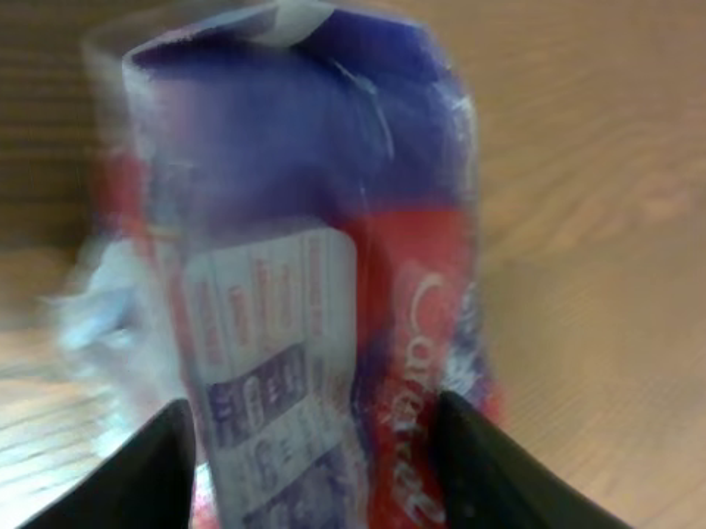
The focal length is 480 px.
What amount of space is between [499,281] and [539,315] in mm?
45

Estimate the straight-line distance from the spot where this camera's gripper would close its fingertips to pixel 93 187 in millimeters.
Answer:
119

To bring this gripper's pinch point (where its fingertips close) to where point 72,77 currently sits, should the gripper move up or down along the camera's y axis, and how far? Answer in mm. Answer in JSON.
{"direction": "up", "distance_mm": 99}

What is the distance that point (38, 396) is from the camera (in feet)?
0.479

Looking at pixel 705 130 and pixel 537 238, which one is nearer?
pixel 537 238

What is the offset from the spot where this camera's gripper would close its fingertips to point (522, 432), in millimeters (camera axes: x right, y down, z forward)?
(111, 67, 204)

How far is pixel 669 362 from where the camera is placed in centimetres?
41.9

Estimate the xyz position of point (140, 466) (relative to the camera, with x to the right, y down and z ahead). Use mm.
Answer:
(-30, 28, 64)

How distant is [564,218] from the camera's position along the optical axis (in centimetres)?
32.8

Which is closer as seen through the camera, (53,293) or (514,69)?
(53,293)

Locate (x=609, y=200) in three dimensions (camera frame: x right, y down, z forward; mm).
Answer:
(186, -47, 365)

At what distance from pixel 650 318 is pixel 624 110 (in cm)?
16.3

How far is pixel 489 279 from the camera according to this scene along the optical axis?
28.2 cm

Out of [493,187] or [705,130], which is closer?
[493,187]

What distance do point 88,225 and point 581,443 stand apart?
332 millimetres

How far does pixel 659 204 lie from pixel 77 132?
431 mm

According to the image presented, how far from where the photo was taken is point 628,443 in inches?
14.78

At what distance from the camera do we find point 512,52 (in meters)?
0.299

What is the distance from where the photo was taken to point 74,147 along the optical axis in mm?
153

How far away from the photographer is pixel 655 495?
400 millimetres

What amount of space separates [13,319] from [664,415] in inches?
18.11

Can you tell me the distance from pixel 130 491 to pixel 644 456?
43.3cm

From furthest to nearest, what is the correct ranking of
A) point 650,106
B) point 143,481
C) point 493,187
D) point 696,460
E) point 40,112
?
point 696,460
point 650,106
point 493,187
point 40,112
point 143,481

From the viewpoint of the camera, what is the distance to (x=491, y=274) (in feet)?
0.930

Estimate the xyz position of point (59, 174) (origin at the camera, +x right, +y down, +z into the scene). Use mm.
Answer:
(-98, -30, 150)

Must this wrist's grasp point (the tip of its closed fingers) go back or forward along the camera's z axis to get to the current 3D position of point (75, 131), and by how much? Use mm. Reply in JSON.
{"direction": "forward", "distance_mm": 59}

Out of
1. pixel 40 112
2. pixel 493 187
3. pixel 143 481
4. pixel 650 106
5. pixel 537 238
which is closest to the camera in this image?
pixel 143 481
